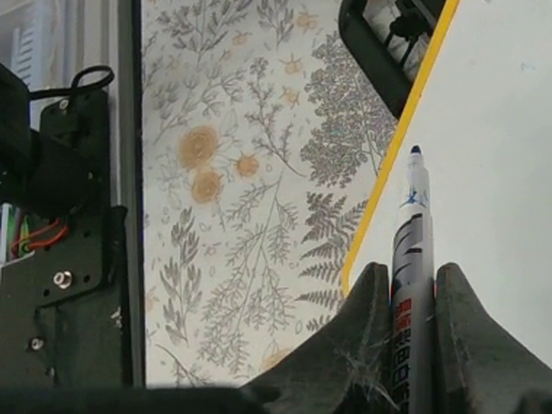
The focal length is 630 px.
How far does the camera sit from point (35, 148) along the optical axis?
21.22 inches

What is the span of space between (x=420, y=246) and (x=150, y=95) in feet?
1.67

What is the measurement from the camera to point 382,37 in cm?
48.6

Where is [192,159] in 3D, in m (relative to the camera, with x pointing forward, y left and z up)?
(0.558, 0.067, 0.041)

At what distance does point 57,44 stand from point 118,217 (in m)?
0.23

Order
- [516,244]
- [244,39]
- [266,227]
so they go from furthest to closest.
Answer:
1. [244,39]
2. [266,227]
3. [516,244]

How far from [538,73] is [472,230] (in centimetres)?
8.0

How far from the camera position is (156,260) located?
1.768 ft

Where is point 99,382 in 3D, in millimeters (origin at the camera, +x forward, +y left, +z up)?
(519, 130, -134)

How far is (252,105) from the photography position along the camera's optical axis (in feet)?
1.80

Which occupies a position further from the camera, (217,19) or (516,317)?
(217,19)

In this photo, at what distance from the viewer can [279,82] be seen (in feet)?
1.78

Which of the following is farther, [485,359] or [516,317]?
[516,317]

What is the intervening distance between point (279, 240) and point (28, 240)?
0.24m

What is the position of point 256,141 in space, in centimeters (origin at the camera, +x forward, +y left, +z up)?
(53.2, 1.3, 5.4)

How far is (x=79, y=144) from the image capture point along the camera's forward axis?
61.2cm

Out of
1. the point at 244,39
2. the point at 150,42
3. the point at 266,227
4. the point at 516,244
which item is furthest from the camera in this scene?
the point at 150,42

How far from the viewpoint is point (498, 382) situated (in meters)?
0.07

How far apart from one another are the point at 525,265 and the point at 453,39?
0.10 m

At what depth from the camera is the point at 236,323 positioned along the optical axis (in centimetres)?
48.2

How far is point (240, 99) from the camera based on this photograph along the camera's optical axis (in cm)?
55.6

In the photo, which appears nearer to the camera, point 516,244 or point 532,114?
point 532,114

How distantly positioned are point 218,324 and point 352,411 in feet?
1.40
